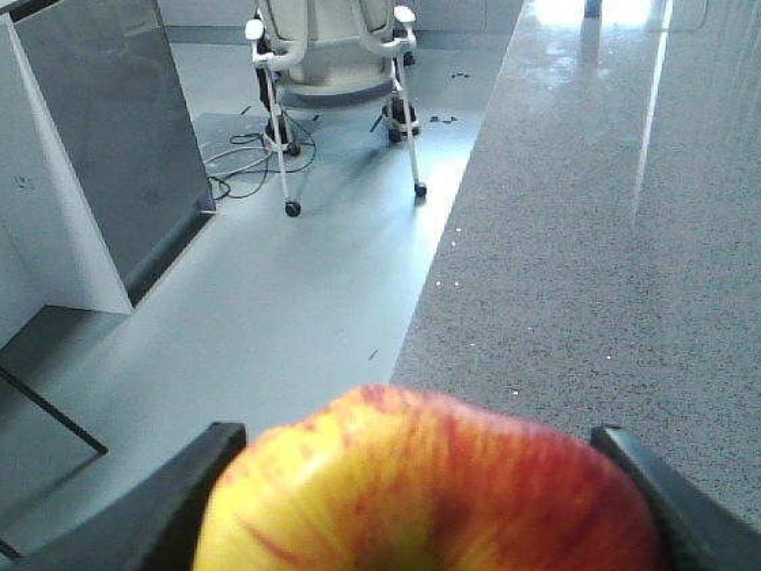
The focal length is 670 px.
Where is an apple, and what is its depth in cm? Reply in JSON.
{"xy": [423, 532], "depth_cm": 8.7}
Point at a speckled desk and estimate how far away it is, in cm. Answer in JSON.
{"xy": [640, 245], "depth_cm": 84.8}
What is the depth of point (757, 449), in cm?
59.5
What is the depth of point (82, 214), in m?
1.945
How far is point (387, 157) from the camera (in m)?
2.930
